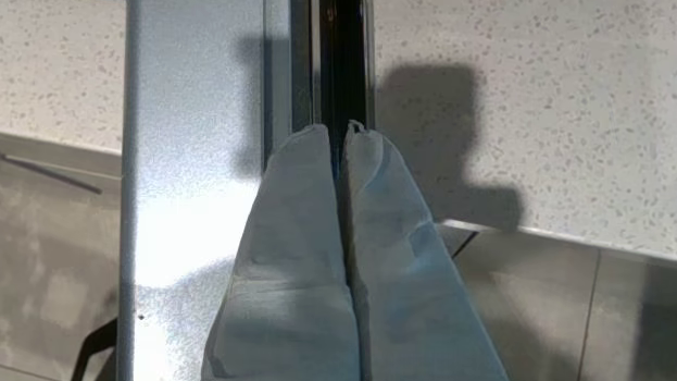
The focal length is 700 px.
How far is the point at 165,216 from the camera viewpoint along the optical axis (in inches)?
6.31

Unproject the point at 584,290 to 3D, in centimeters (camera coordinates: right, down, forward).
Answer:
(38.9, 16.0, 116.6)

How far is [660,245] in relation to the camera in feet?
1.29

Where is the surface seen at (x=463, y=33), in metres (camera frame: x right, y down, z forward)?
(0.071, -0.091, 0.416)

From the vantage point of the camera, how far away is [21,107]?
0.44 meters

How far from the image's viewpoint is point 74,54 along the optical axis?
442 millimetres

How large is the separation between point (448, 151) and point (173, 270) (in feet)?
0.89

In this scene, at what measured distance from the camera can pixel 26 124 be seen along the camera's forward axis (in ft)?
1.44

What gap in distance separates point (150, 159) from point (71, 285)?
1.10 metres

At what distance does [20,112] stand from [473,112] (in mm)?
287

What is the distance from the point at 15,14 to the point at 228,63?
361 millimetres

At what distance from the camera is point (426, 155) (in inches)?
16.12

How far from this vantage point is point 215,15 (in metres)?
0.16

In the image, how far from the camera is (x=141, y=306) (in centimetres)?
16.0

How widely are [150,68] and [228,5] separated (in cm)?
2.3

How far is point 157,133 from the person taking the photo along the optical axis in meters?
0.16

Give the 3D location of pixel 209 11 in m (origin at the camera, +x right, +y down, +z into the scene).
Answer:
(-0.030, -0.041, 0.160)

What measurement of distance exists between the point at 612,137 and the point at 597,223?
4.8 cm
